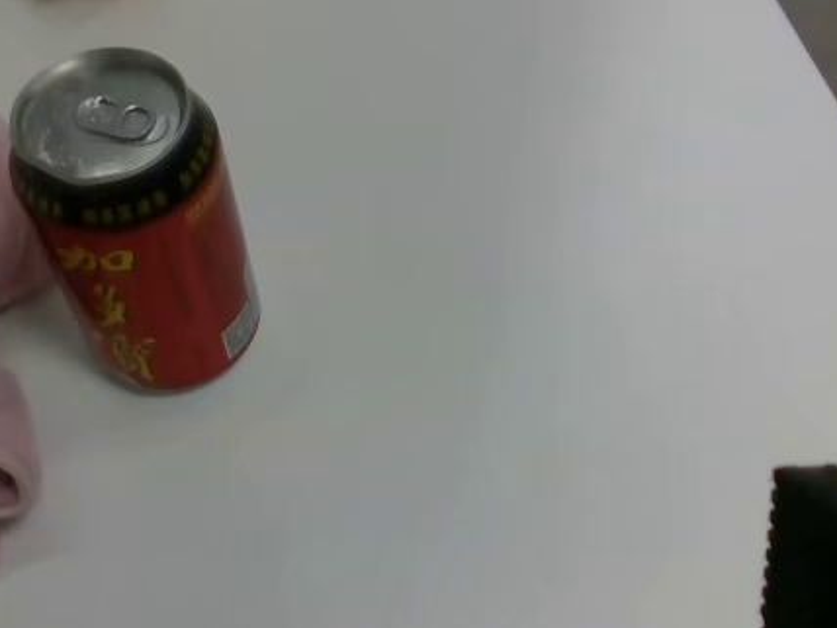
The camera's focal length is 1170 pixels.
[request] What's the actual width across the red can (mm)? Roughly is fine. Leave out the unit.
[reply] 55
[request] how far away is the red can from the camera in this shot
In mm, please. Roughly is fine. Leave out the unit.
[reply] 308
